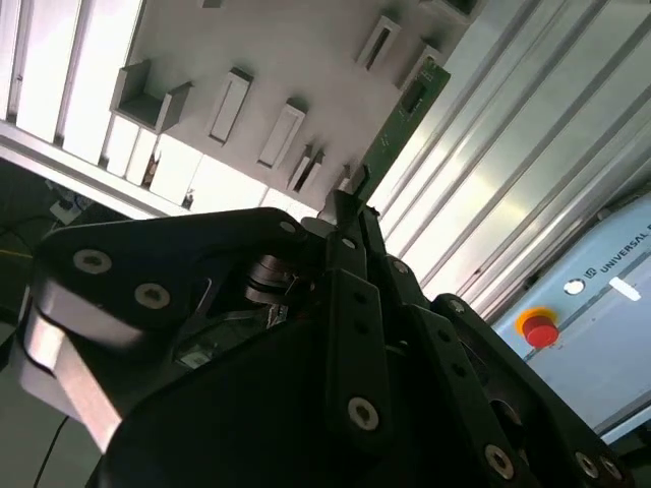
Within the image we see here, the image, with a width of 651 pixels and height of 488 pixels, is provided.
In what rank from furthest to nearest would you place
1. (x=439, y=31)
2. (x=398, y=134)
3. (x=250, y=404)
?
(x=439, y=31) > (x=398, y=134) > (x=250, y=404)

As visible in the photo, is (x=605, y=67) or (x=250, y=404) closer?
(x=250, y=404)

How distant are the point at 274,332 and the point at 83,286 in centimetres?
3.6

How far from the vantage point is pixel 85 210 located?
1.269 meters

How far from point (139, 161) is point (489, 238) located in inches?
12.80

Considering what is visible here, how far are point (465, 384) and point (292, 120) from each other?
264 mm

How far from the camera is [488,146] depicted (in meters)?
0.331

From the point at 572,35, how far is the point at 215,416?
34.5cm

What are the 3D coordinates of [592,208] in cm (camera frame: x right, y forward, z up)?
(23.8, 35.4, 2.8)

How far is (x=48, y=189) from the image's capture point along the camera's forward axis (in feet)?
4.186

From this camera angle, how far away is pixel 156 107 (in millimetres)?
308

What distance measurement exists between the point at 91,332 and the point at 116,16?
309 mm

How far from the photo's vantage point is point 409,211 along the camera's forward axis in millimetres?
366

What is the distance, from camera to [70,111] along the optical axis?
333 millimetres

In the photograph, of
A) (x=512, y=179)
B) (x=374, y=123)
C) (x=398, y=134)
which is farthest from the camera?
(x=512, y=179)

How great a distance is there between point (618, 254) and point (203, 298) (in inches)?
14.47

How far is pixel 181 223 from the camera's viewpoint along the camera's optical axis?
9.6 cm

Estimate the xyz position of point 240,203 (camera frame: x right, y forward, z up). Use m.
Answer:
(-0.076, 0.370, 0.034)

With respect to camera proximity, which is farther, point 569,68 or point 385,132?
point 569,68

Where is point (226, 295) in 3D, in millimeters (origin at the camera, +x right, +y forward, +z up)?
(-26, 109, -15)

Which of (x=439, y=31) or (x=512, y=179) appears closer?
(x=439, y=31)

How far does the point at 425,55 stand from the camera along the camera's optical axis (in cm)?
27.3

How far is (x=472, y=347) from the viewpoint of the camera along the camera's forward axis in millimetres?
113
